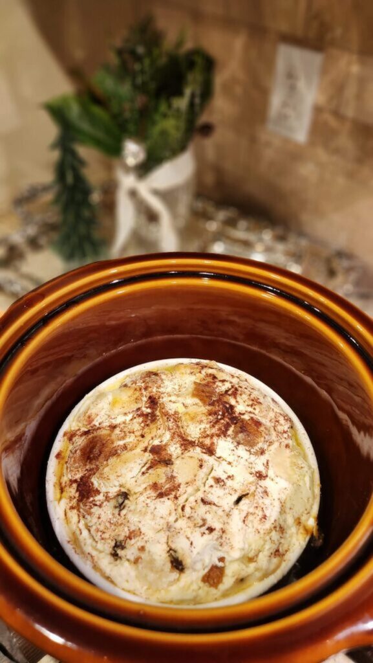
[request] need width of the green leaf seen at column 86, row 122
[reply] 5 centimeters.
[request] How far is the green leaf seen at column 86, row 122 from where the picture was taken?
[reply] 83 centimeters.
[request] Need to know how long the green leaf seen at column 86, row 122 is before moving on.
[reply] 9 centimeters.
